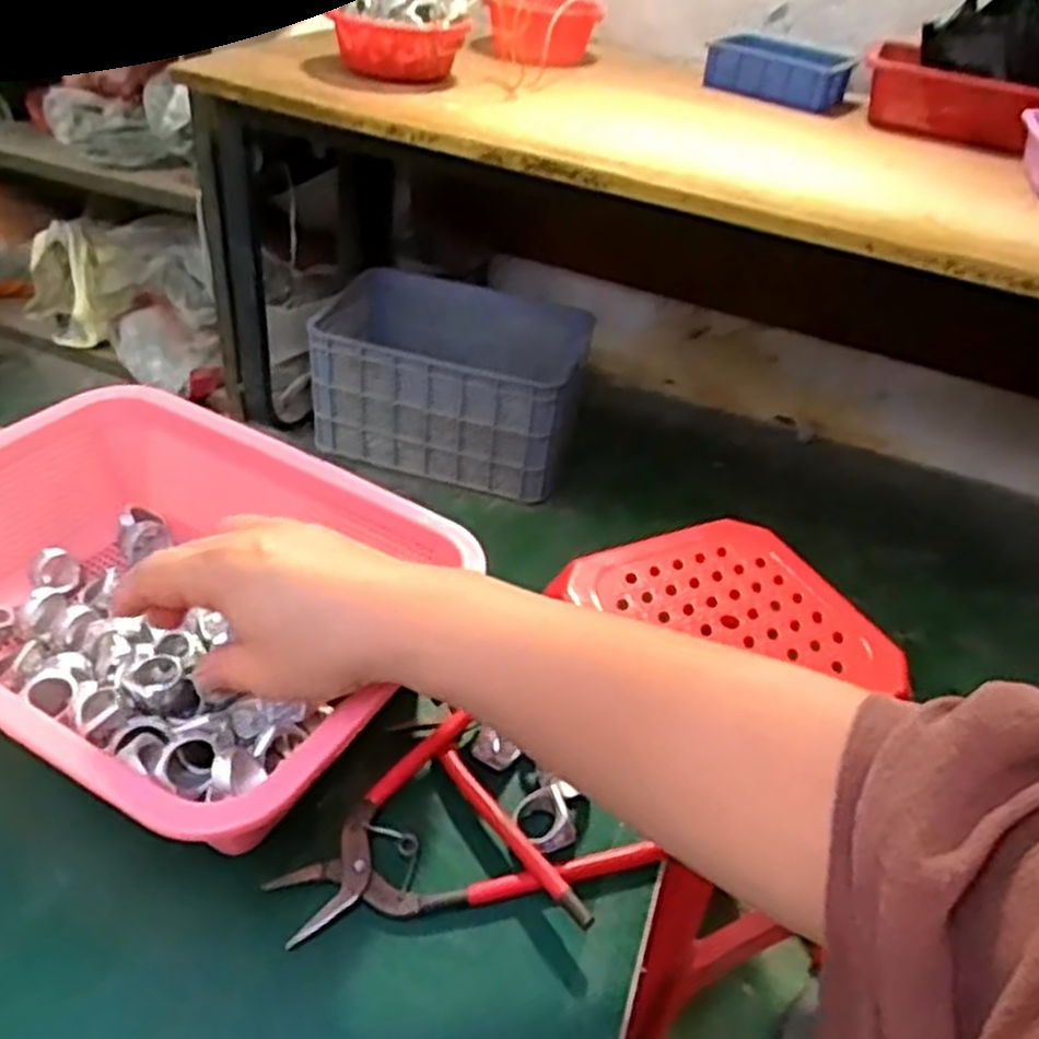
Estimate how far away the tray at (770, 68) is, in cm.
147.6
